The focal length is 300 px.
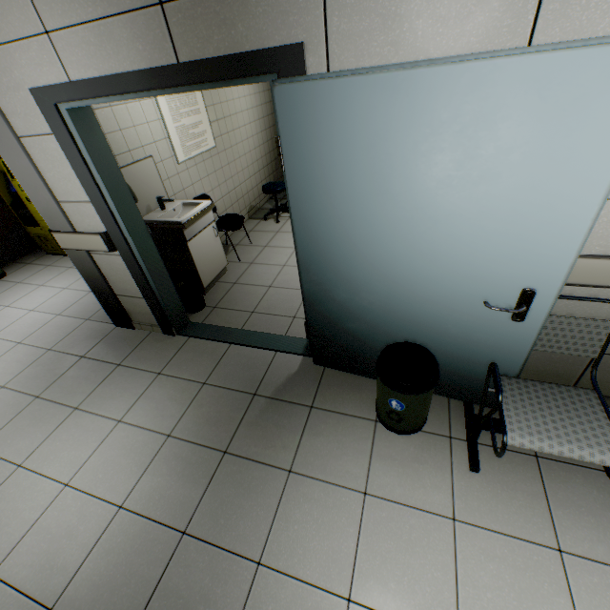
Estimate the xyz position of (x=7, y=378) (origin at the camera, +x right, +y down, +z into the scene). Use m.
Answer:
(-2.98, 0.74, 3.05)

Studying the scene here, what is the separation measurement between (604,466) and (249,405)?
221 cm

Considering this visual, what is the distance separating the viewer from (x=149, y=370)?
292 centimetres

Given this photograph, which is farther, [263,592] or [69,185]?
[69,185]

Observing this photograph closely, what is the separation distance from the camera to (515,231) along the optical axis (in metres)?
1.44

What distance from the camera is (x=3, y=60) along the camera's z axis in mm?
1928

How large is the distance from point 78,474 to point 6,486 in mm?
518

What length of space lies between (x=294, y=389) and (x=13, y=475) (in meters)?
2.14

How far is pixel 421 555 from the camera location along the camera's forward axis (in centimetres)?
163

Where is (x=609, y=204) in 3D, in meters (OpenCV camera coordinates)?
(1.43, -0.47, 1.43)

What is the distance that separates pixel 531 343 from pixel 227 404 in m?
2.17

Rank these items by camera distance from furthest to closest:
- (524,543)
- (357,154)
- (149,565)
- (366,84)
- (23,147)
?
(23,147)
(149,565)
(524,543)
(357,154)
(366,84)

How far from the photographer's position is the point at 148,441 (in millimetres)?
2330

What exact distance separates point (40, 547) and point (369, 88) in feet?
10.2

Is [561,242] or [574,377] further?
[574,377]

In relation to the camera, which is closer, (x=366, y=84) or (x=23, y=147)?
(x=366, y=84)

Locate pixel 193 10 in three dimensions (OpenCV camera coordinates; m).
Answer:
(-0.54, -1.41, 1.46)

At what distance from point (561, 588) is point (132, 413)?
2.93 metres

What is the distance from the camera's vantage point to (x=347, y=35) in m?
1.35

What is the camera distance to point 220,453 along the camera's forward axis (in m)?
2.20

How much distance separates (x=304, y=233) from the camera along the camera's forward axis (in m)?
1.90

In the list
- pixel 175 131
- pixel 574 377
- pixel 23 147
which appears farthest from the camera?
pixel 175 131

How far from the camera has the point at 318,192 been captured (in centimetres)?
170
